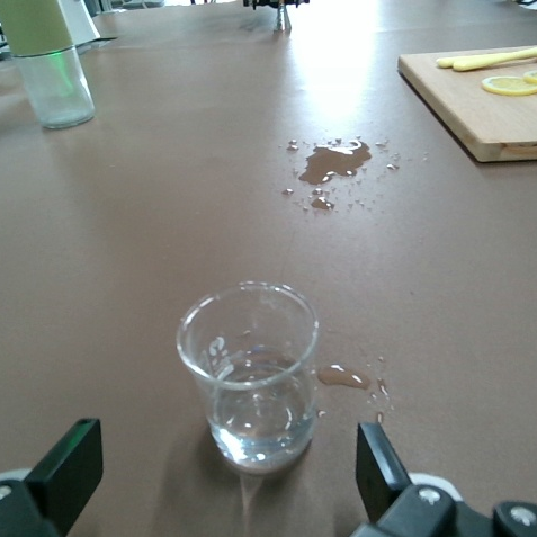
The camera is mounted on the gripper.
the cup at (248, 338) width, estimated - 54 mm
